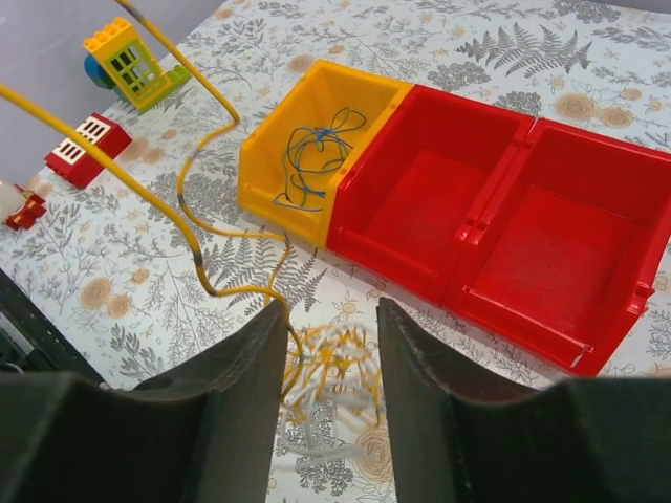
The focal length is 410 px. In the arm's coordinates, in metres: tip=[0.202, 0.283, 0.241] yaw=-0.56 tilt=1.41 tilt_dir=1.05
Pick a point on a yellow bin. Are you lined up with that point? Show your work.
Yellow bin: pixel (331, 88)
Spot straight below the gripper: (397, 413)
Gap right in the picture: about -0.044 m
Gap up in the picture: about 0.339 m
Picture right, in the arm's axes = (cos(yaw), sin(yaw)) = (cos(-0.56), sin(-0.56)) = (0.847, -0.531)
Picture up, in the arm's axes = (-sin(yaw), cos(yaw)) = (0.531, 0.847)
Move = gap right * picture right + gap up * picture up = -0.044 * (0.847, -0.531) + 0.339 * (0.531, 0.847) = (0.143, 0.310) m
New position = tip + move = (0.202, 0.283) + (0.143, 0.310) = (0.345, 0.593) m
Length of the move = sqrt(0.143^2 + 0.310^2) = 0.341 m
Lined up (within 0.02 m)? 0.341 >= 0.02, so no
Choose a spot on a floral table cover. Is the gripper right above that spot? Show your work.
Floral table cover: pixel (103, 264)
Spot straight below the gripper: (397, 413)
Gap right in the picture: about -0.336 m
Gap up in the picture: about 0.176 m
Picture right, in the arm's axes = (cos(yaw), sin(yaw)) = (cos(-0.56), sin(-0.56)) = (0.847, -0.531)
Picture up, in the arm's axes = (-sin(yaw), cos(yaw)) = (0.531, 0.847)
Move = gap right * picture right + gap up * picture up = -0.336 * (0.847, -0.531) + 0.176 * (0.531, 0.847) = (-0.191, 0.327) m
New position = tip + move = (0.202, 0.283) + (-0.191, 0.327) = (0.011, 0.610) m
Length of the move = sqrt((-0.191)^2 + 0.327^2) = 0.379 m
Lined up (within 0.02 m)? 0.379 >= 0.02, so no
